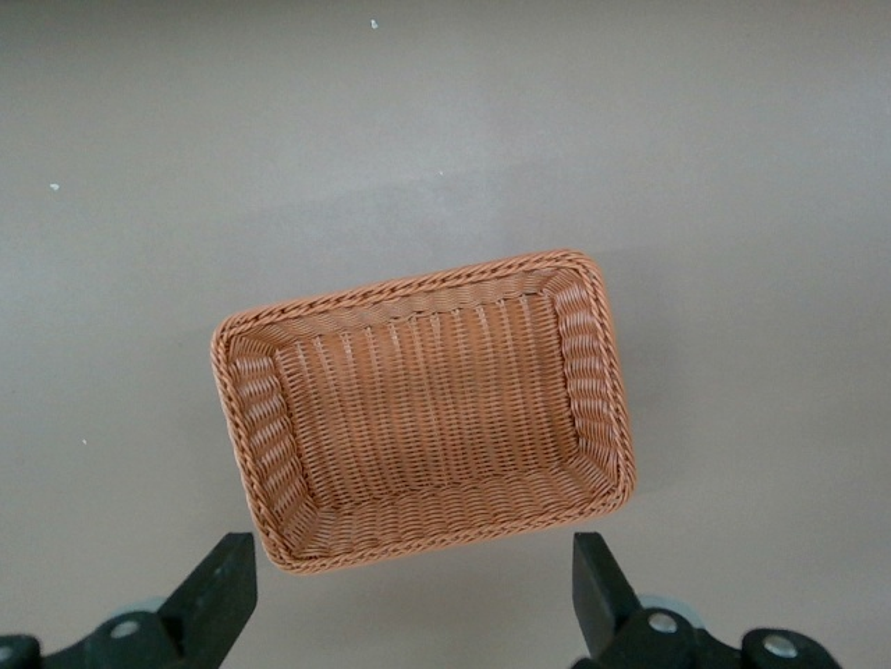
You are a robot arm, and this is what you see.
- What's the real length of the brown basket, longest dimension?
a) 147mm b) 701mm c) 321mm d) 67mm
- c) 321mm
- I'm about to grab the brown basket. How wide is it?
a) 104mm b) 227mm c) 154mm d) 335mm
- b) 227mm
